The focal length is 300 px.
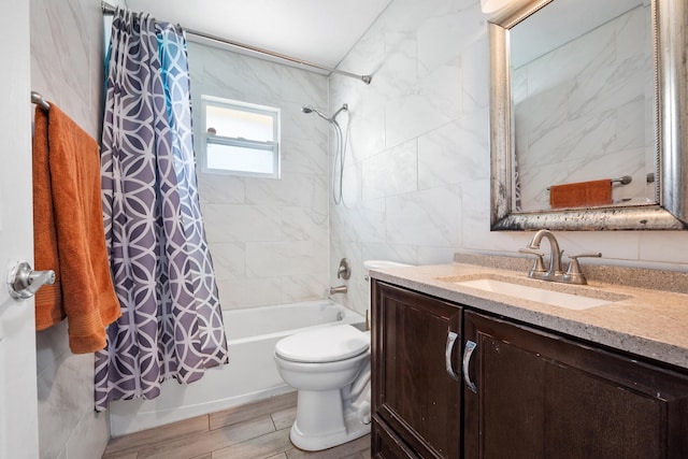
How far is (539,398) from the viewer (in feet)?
2.02

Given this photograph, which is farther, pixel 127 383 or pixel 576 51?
pixel 127 383

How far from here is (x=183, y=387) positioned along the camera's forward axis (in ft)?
5.64

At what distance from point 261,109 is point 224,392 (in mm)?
2138

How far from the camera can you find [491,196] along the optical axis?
4.07ft

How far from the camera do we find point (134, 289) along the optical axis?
4.77 ft

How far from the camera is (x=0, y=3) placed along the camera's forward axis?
0.48 meters

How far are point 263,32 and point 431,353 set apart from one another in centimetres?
233

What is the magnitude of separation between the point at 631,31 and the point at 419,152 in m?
0.89

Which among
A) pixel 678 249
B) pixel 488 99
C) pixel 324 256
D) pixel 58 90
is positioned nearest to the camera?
pixel 678 249

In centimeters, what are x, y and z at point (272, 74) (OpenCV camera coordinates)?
(-60, -131, 250)

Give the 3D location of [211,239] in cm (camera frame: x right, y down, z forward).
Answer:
(-104, 8, 231)

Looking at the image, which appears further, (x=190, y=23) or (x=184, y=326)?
(x=190, y=23)

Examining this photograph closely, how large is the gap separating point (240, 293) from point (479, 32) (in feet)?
7.47

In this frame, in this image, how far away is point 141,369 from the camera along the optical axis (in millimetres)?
1452

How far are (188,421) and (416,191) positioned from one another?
6.05 ft

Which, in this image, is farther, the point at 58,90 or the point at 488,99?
the point at 488,99

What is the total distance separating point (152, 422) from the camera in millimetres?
1643

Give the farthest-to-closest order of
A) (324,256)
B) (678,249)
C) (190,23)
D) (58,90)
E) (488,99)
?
(324,256) → (190,23) → (488,99) → (58,90) → (678,249)

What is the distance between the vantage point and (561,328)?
57 cm

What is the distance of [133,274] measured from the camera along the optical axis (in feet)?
4.78

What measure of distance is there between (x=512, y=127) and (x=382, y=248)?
1.05 m

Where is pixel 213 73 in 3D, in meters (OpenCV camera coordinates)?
(-1.02, -1.21, 2.30)
